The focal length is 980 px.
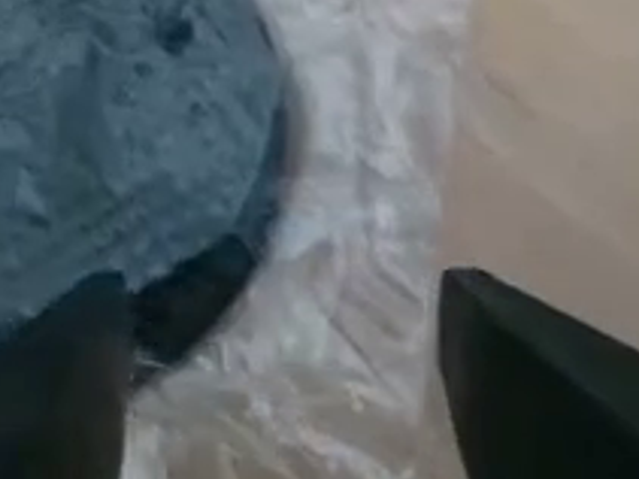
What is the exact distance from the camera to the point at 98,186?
0.13 m

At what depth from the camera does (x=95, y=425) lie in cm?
8.5

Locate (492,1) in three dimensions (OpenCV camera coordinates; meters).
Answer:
(0.022, -0.031, 0.129)

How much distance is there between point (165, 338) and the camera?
0.12 metres

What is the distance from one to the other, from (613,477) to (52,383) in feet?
0.14

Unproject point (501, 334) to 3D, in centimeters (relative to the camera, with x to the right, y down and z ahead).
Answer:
(1.6, 0.8, 9.4)

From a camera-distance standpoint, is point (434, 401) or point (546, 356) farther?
point (434, 401)

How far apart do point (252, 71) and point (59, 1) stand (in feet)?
0.10

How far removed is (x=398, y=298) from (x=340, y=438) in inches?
0.71

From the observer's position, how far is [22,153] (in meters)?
0.13

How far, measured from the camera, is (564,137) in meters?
0.12

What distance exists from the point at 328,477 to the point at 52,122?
5.8cm

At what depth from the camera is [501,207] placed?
12.4 centimetres

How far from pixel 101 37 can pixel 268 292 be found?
4.2 centimetres

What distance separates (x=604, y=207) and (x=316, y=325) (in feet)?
0.12

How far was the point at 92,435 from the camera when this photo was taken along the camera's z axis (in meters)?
0.08

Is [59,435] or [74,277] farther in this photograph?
[74,277]

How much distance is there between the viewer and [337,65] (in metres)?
0.13

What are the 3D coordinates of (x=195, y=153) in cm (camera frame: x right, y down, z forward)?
(-1.7, -1.1, 12.7)

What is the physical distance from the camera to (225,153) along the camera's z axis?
0.13m

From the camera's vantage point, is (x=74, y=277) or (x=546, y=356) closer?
(x=546, y=356)
